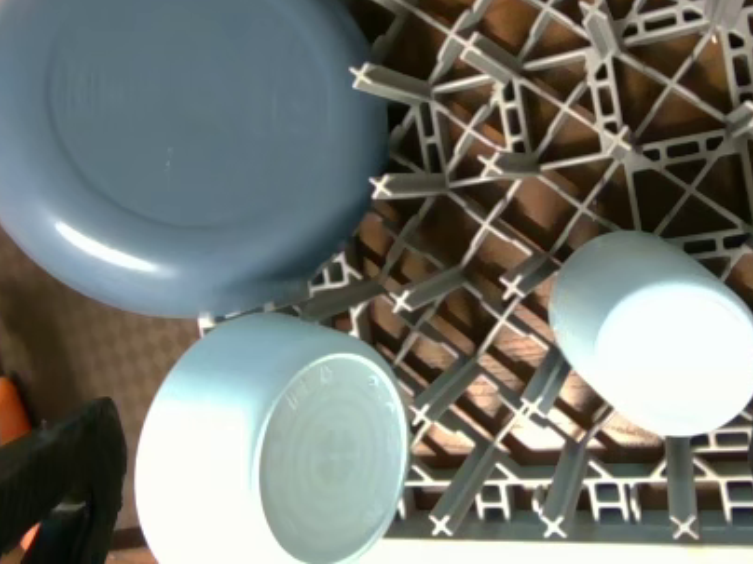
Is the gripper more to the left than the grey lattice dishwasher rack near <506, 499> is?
yes
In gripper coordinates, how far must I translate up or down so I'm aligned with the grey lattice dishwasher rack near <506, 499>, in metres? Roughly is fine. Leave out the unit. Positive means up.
-0.22
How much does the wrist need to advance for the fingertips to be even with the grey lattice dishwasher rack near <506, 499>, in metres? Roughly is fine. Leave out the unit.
0.18
